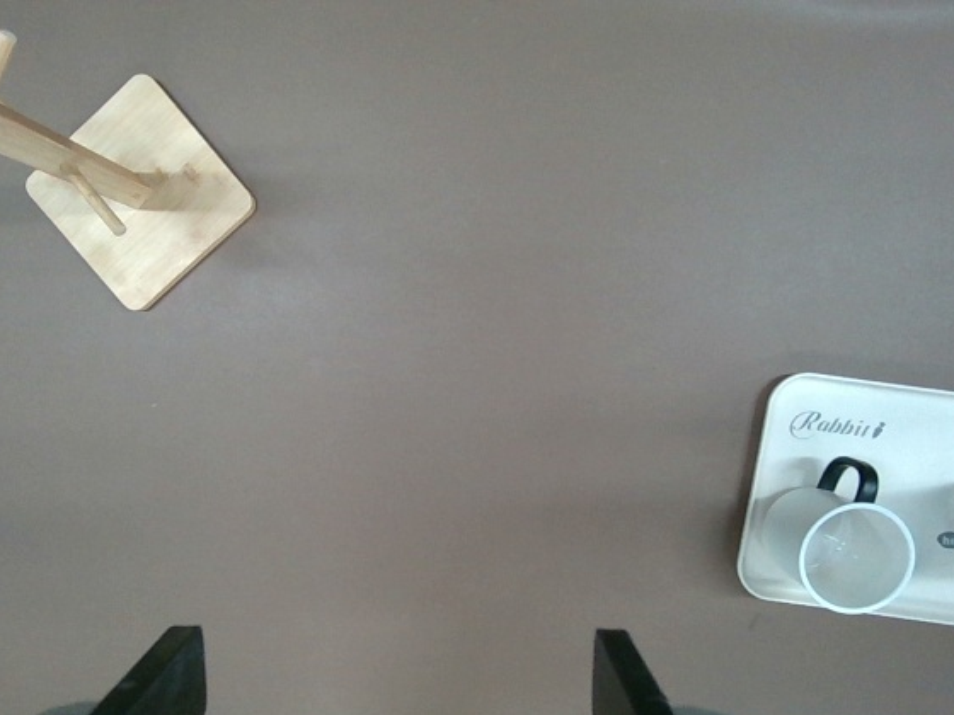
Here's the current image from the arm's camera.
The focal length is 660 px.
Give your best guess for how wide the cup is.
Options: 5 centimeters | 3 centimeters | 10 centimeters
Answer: 10 centimeters
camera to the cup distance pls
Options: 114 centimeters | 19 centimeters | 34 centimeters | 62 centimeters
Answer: 62 centimeters
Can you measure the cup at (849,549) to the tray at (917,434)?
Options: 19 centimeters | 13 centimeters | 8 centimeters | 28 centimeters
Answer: 13 centimeters
